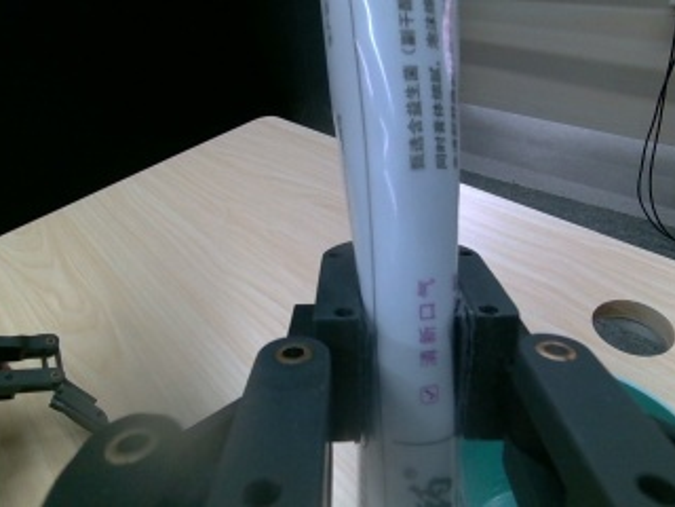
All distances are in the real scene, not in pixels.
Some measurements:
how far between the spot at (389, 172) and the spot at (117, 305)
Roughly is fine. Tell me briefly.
Approximately 394 mm.

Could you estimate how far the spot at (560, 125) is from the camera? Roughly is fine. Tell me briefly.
Around 1385 mm.

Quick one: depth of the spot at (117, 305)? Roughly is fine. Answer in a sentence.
The spot at (117, 305) sits about 407 mm away.

